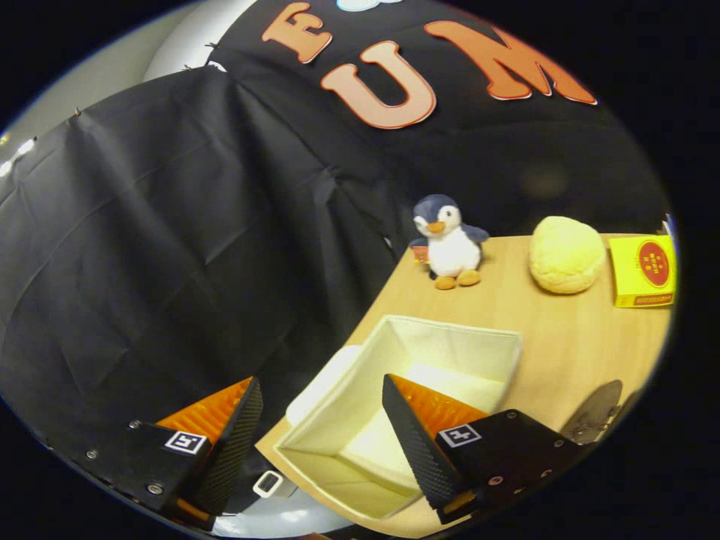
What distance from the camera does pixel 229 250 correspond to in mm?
649

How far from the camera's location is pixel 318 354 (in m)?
0.830

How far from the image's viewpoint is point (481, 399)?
0.286m

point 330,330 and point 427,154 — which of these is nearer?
point 427,154

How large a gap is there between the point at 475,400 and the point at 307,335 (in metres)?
0.634

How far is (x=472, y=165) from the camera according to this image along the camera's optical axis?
56.5 centimetres

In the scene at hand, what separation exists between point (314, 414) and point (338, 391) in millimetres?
45

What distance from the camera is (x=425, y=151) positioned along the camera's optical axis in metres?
0.627

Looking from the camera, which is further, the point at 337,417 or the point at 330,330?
the point at 330,330

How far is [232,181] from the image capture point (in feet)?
2.191

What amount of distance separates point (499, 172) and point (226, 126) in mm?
889

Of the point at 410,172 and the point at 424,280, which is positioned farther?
the point at 410,172

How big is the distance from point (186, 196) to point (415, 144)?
69.7cm

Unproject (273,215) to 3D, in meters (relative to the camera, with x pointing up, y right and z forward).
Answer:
(0.211, -0.282, 0.765)

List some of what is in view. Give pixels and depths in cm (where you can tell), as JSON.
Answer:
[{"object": "plush penguin", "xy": [449, 244], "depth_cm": 50.3}, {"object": "wooden table", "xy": [575, 345]}, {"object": "yellow carton", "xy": [643, 271]}, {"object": "yellow bun-shaped toy", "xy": [566, 255]}, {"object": "cream fabric storage box", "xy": [313, 439], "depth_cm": 24.2}]

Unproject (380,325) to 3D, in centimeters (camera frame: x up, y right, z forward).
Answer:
(-8.4, 2.9, 31.8)

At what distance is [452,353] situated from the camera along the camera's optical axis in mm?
299

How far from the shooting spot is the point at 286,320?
0.759 metres
